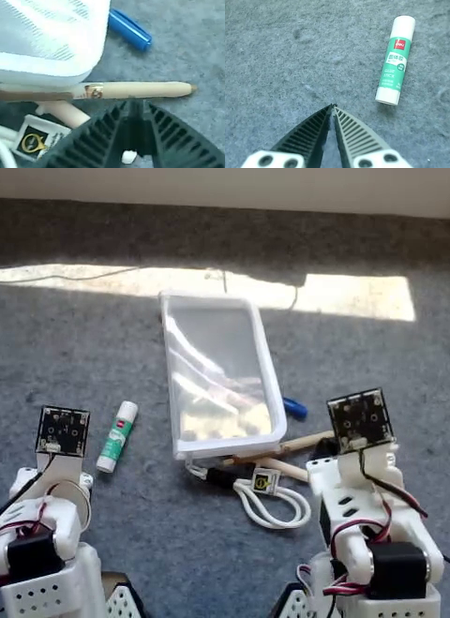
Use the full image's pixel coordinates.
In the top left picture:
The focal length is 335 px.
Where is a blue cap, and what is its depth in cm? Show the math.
Position in the image: (130, 29)
Opposite edges: (123, 38), (135, 22)
Apparent size = sqrt((135 - 123)^2 + (38 - 22)^2) = 20 px
Real size: about 1.5 cm
Depth = focal length * real size / apparent size = 335 * 1.5 / 20 = 25.1 cm
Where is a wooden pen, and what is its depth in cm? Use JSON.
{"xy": [93, 91], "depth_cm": 21.5}
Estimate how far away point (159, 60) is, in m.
0.249
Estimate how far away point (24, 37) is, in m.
0.233
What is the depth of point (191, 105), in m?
0.240
